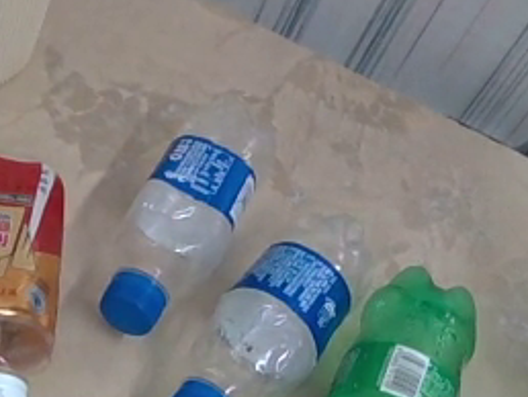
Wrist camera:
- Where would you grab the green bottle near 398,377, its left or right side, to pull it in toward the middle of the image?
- Left
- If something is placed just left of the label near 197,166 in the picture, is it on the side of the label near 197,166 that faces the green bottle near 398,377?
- No
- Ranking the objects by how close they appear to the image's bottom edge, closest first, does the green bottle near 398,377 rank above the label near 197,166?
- Yes
